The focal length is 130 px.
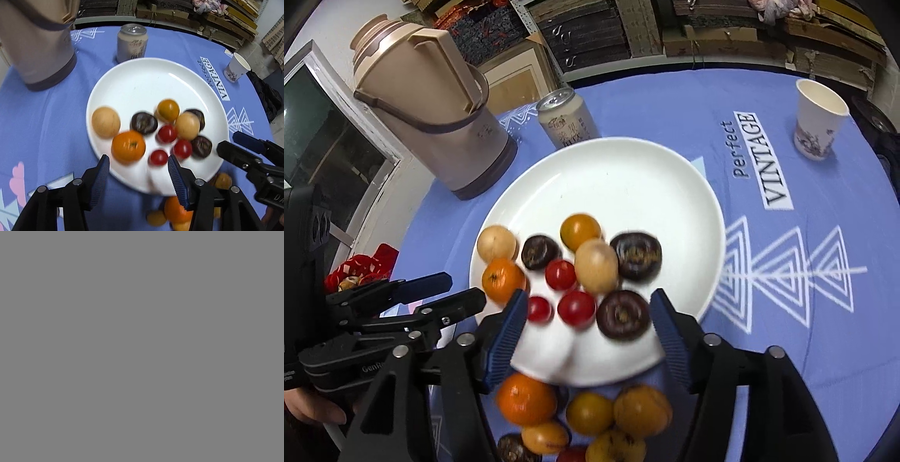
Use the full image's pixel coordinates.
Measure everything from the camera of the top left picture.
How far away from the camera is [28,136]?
17.6 centimetres

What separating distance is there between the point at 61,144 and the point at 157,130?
0.168 m

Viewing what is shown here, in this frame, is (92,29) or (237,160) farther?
(92,29)

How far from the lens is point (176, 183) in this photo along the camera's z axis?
3.50 inches

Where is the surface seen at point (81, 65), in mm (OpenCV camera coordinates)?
(-144, -123, 274)

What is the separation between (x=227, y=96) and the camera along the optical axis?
30.6cm

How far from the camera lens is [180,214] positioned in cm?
12.3

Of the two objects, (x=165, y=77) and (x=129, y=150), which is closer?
(x=129, y=150)

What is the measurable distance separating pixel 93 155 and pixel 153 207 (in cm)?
12.6

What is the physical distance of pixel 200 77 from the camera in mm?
262

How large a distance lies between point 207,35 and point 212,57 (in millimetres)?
946

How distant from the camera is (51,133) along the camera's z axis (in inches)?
7.44

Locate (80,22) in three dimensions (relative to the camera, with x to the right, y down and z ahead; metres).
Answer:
(-0.550, -0.860, 0.854)

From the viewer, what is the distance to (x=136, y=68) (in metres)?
0.255

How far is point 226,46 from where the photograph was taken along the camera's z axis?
1106 mm

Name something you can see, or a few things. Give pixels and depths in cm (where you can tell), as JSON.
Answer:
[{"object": "drink can", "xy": [132, 42], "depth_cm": 22.5}, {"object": "white plate", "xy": [149, 82], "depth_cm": 26.4}, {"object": "orange mandarin", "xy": [128, 146], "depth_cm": 15.7}, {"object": "yellow tomato", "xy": [168, 109], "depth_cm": 20.1}, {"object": "beige thermos", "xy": [40, 34]}, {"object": "paper cup", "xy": [237, 68], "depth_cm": 29.5}]

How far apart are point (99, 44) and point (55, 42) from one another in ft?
0.520

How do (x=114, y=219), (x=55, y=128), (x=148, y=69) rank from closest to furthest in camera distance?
1. (x=114, y=219)
2. (x=55, y=128)
3. (x=148, y=69)
